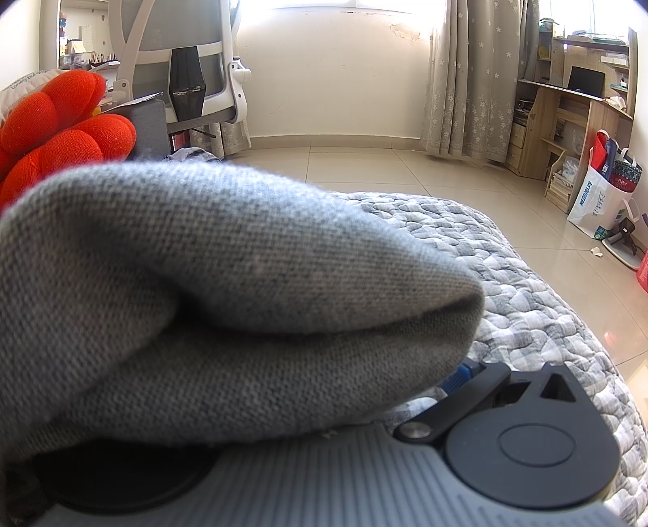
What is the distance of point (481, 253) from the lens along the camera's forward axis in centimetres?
22.8

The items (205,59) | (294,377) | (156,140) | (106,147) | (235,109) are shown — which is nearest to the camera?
(294,377)

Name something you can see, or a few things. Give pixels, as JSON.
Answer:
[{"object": "wooden desk", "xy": [575, 106]}]

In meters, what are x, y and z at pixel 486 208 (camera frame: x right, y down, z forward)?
(0.780, -0.290, 1.297)

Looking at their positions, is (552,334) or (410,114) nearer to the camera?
(552,334)

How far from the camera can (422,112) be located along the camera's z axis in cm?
192.4

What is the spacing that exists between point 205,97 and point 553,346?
110.6 cm

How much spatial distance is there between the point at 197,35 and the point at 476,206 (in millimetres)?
1396

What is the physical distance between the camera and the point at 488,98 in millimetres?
1597

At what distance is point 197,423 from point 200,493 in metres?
0.015

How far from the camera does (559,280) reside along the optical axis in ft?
2.765

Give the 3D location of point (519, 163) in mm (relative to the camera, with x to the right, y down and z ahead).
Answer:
(1394, -758, 1755)

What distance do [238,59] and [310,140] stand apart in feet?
3.674

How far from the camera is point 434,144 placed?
6.049 feet

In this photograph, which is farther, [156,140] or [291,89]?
[291,89]

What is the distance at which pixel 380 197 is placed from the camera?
31.3 cm

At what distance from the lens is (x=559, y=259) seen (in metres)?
0.951

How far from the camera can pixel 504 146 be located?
1.792m
